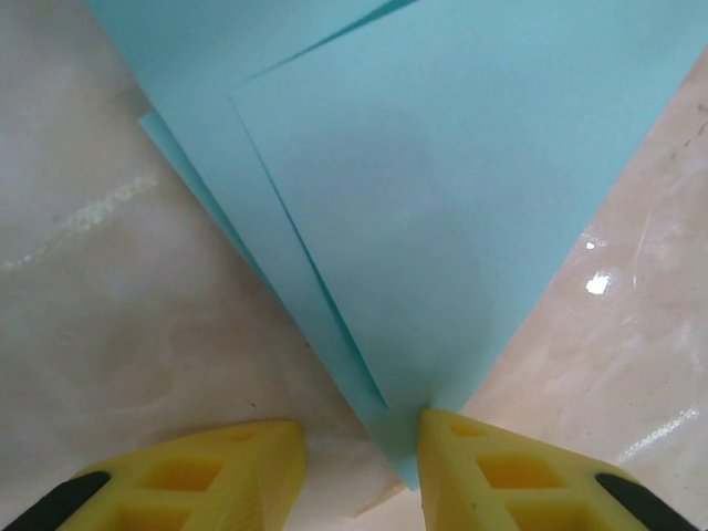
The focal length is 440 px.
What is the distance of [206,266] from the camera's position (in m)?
0.071

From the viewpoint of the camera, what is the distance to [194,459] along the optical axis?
0.070 meters

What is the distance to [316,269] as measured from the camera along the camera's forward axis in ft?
0.247

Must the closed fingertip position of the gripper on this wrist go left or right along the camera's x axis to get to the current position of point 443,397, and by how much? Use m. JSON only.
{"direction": "right", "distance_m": 0.019}

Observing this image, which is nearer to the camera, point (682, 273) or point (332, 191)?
point (332, 191)

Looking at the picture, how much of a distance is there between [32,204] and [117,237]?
1.2 centimetres

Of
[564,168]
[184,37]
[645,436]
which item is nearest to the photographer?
[184,37]

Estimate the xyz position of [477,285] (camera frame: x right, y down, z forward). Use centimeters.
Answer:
(2.5, 0.3, 8.4)

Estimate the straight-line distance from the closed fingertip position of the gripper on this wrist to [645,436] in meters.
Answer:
0.076

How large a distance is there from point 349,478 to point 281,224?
5.7 cm

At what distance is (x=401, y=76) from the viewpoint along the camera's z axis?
2.67 inches

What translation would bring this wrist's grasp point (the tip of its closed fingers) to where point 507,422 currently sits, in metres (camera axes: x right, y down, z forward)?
(0.035, 0.000, 0.003)

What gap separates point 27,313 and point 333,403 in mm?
54

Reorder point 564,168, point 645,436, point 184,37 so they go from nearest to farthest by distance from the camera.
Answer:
point 184,37 < point 564,168 < point 645,436

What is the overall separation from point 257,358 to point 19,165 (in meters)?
0.047

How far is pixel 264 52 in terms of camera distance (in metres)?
0.061

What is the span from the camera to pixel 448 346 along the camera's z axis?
87 millimetres

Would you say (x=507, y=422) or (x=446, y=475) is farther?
(x=507, y=422)

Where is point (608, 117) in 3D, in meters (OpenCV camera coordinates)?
(0.048, -0.028, 0.079)

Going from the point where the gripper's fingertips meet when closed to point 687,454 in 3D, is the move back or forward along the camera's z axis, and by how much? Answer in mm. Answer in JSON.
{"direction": "forward", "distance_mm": 21}

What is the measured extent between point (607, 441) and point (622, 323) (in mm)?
33

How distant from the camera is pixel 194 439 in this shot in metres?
0.074

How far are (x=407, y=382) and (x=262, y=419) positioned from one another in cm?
2.9

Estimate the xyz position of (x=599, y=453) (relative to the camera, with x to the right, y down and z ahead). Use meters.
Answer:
(0.062, 0.045, 0.107)

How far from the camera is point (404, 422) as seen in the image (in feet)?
0.297

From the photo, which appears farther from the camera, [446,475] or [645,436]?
[645,436]

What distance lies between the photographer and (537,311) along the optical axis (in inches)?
3.50
